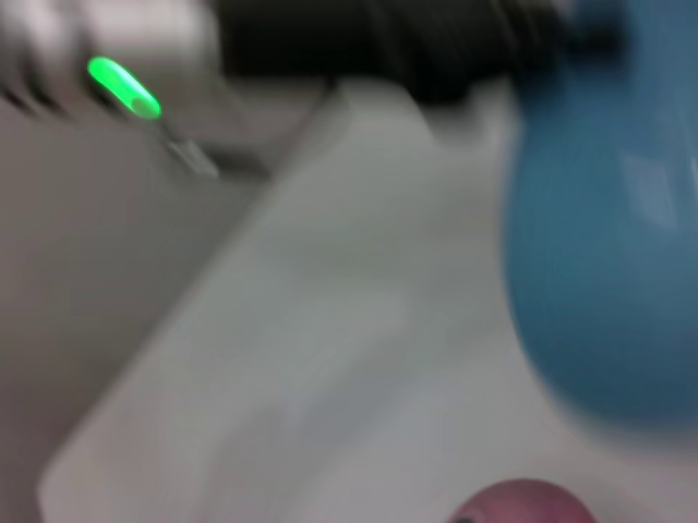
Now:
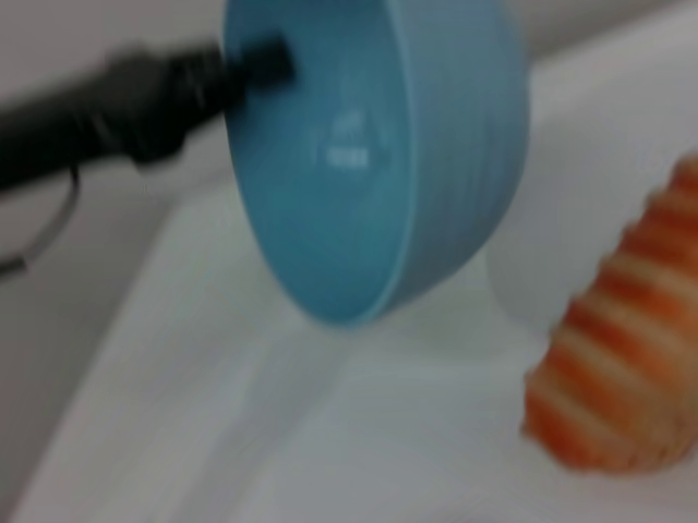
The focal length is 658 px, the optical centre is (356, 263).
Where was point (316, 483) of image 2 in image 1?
[487, 446]
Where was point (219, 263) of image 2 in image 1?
[420, 190]
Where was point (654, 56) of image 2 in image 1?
out of view
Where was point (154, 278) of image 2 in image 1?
[346, 181]
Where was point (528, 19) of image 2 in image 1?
out of view
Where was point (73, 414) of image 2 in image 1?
[240, 280]
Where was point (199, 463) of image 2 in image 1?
[361, 376]
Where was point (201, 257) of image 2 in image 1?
[400, 178]
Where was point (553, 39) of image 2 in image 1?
out of view
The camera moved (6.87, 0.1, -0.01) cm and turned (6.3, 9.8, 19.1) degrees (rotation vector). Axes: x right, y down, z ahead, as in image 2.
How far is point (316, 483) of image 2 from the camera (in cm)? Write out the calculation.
In image 1: (487, 446)
Lens distortion: small
Corrected for the turn = (487, 446) rotated by (-6.3, -9.8, -19.1) degrees = (442, 484)
Disparity in x = 442 - 316 = 126 px
Pixels from centre = 442 - 356 = 86 px
Depth = (focal length · move right - pixels from centre · move ahead) / disparity = (658 · 6.87 - 86 · (-0.01)) / 126 = (4520.46 - (-0.86)) / 126 = 4521.32 / 126 = 35.9 cm
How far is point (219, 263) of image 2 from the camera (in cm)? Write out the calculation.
In image 1: (420, 190)
Lens distortion: small
Corrected for the turn = (420, 190) rotated by (-6.3, -9.8, -19.1) degrees = (294, 263)
Disparity in x = 294 - 219 = 75 px
Pixels from centre = 294 - 356 = -62 px
Depth = (focal length · move right - pixels from centre · move ahead) / disparity = (658 · 6.87 - (-62) · (-0.01)) / 75 = (4520.46 - 0.62) / 75 = 4519.84 / 75 = 60.3 cm
